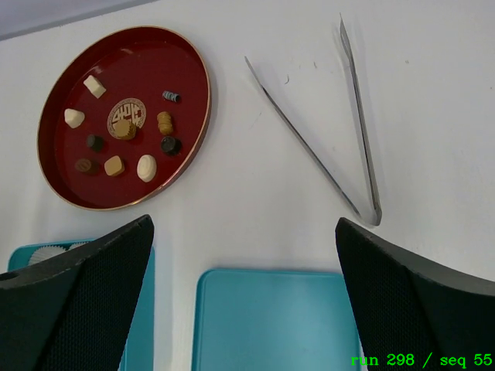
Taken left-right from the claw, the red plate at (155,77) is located six inches to the left.
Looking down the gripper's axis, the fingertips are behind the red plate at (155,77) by fourteen inches.
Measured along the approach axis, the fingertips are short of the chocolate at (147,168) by eight inches.
